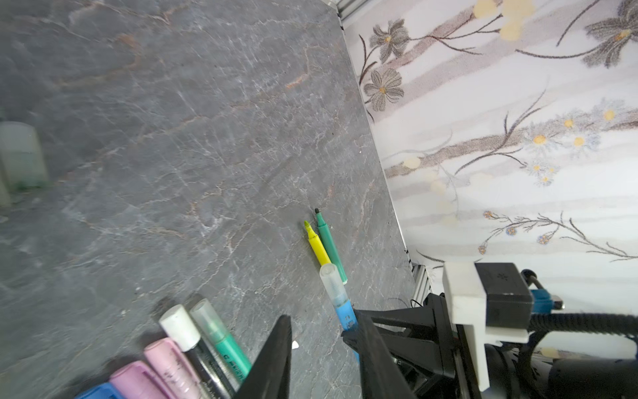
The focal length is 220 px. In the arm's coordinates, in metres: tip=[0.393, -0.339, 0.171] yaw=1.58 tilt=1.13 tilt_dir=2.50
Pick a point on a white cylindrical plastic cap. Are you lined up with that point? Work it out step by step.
White cylindrical plastic cap: pixel (178, 326)
Where the gripper would land if lowered straight down: (178, 305)
Error right in the image ≈ 0.002 m
Error up in the image ≈ -0.014 m
Image right, in the arm's axes = (cos(yaw), sin(yaw)) = (cos(1.58), sin(1.58)) = (-0.009, 1.000)
Image up, in the arm's axes = (-sin(yaw), cos(yaw)) = (-1.000, -0.009)
Move = error right × image right + error up × image up = 0.002 × (-0.009, 1.000) + (-0.014) × (-1.000, -0.009) = (0.014, 0.002) m
Goal = tip + move = (0.393, -0.339) + (0.014, 0.002) = (0.407, -0.337) m
Distance to move = √(0.014² + 0.002²) = 0.014 m
Lined up (within 0.02 m)? 0.014 < 0.02, so yes
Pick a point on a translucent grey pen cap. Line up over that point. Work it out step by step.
Translucent grey pen cap: pixel (202, 312)
Where the gripper would land if lowered straight down: (178, 305)
Error right in the image ≈ 0.020 m
Error up in the image ≈ -0.006 m
Image right, in the arm's axes = (cos(yaw), sin(yaw)) = (cos(1.58), sin(1.58)) = (-0.009, 1.000)
Image up, in the arm's axes = (-sin(yaw), cos(yaw)) = (-1.000, -0.009)
Move = error right × image right + error up × image up = 0.020 × (-0.009, 1.000) + (-0.006) × (-1.000, -0.009) = (0.006, 0.020) m
Goal = tip + move = (0.393, -0.339) + (0.006, 0.020) = (0.399, -0.319) m
Distance to move = √(0.006² + 0.020²) = 0.021 m
Lined up already (within 0.02 m)? 0.021 ≥ 0.02, so no
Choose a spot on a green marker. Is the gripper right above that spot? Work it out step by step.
Green marker: pixel (324, 230)
Where the gripper would land if lowered straight down: (178, 305)
Error right in the image ≈ 0.178 m
Error up in the image ≈ 0.084 m
Image right, in the arm's axes = (cos(yaw), sin(yaw)) = (cos(1.58), sin(1.58)) = (-0.009, 1.000)
Image up, in the arm's axes = (-sin(yaw), cos(yaw)) = (-1.000, -0.009)
Move = error right × image right + error up × image up = 0.178 × (-0.009, 1.000) + 0.084 × (-1.000, -0.009) = (-0.086, 0.177) m
Goal = tip + move = (0.393, -0.339) + (-0.086, 0.177) = (0.307, -0.162) m
Distance to move = √((-0.086)² + 0.177²) = 0.197 m
Lined up (within 0.02 m)? 0.197 ≥ 0.02, so no
